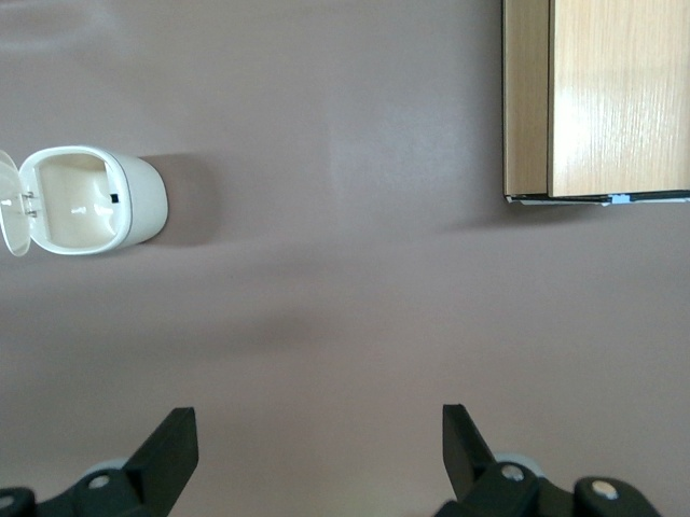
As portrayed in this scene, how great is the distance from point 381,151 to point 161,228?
0.35 metres

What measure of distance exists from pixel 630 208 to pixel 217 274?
637 mm

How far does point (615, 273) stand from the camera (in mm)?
637

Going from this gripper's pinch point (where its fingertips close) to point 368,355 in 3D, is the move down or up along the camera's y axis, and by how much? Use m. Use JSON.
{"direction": "down", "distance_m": 0.100}

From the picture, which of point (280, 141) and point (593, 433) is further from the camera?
point (593, 433)

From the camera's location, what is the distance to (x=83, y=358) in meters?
0.66

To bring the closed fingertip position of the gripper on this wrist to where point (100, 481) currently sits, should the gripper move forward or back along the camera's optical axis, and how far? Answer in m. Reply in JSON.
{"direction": "back", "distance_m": 0.060}

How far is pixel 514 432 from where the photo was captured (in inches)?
26.68

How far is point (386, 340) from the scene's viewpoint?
656 mm

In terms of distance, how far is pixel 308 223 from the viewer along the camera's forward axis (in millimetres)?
630

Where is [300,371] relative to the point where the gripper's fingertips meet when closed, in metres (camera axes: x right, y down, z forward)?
(-0.070, 0.126, 0.510)

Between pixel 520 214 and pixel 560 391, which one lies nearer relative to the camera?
pixel 520 214

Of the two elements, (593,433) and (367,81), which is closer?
(367,81)

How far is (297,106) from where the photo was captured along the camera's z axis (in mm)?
604

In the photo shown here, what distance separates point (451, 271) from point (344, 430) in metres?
0.31

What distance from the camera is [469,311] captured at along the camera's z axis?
0.65 meters

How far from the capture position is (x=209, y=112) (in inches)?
23.86

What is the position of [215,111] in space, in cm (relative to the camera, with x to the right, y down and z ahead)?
(-19.7, -21.7, 60.6)

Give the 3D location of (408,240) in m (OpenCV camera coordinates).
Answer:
(0.088, -0.028, 0.633)

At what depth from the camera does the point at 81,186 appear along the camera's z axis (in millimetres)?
538

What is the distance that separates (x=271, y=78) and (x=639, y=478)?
0.87 meters

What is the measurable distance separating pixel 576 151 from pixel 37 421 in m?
0.89

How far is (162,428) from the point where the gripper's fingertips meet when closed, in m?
0.06

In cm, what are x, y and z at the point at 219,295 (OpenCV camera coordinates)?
(-20.3, 5.7, 64.7)

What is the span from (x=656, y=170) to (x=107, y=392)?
0.83 m
